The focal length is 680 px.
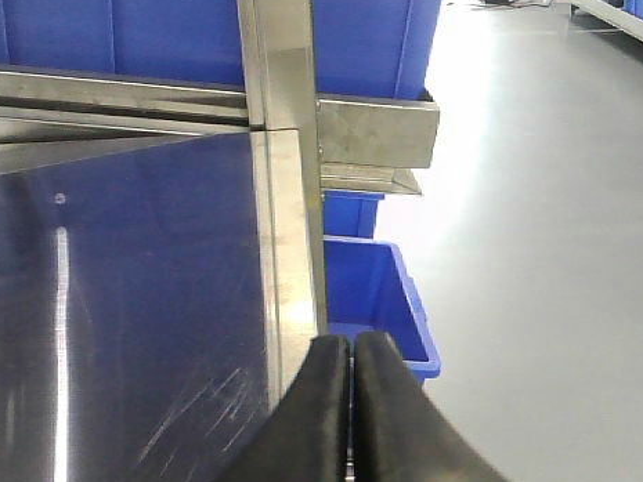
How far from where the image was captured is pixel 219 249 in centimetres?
45.2

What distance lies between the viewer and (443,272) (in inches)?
70.80

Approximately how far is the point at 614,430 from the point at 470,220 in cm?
85.8

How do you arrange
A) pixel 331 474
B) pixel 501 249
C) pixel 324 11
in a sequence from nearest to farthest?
pixel 331 474 → pixel 324 11 → pixel 501 249

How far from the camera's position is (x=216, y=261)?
1.440 ft

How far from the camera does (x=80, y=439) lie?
0.31 meters

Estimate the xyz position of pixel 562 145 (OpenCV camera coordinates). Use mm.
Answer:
(892, -355, 2505)

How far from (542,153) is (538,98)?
0.62 meters

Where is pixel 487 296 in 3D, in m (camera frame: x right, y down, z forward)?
(0.413, 0.138, 1.699)

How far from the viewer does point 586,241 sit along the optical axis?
6.263 ft

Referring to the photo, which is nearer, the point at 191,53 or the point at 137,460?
the point at 137,460

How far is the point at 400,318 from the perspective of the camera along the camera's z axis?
1.15m

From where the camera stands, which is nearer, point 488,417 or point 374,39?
point 374,39

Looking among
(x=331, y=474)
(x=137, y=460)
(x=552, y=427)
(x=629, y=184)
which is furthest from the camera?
(x=629, y=184)

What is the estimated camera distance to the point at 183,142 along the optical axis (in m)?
0.61

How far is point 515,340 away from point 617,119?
5.156 ft

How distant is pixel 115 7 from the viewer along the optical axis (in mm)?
662

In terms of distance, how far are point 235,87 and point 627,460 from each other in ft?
3.33

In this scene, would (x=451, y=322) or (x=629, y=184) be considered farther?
(x=629, y=184)

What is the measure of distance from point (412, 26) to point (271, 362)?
0.46 meters

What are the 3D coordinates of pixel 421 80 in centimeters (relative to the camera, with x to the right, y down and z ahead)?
(10.7, -17.4, 73.0)

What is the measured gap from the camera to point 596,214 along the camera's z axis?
2.04m

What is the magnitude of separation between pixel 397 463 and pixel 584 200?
220.7 cm
